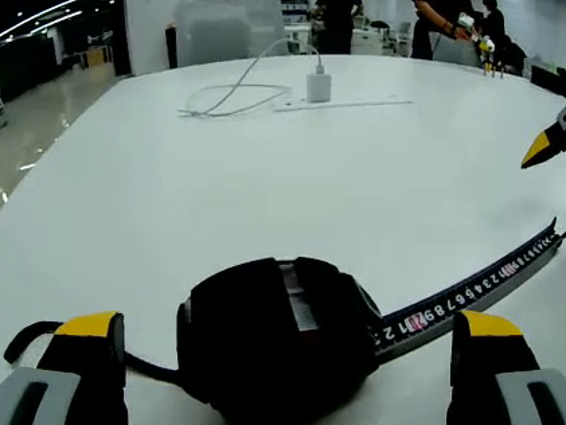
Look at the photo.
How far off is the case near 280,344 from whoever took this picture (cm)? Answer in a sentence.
The distance between the lens and the case near 280,344 is 8 cm.

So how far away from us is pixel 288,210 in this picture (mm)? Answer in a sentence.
From where the picture was taken, pixel 288,210 is about 267 mm away.

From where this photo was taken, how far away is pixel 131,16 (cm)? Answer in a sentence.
The distance from the camera to pixel 131,16 is 328 cm.

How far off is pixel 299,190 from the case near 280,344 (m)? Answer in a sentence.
Taking depth into account, the case near 280,344 and pixel 299,190 are 0.22 m apart.

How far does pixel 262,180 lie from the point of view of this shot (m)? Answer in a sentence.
Pixel 262,180 has a depth from the camera of 0.31 m.

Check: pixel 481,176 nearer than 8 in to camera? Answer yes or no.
No.

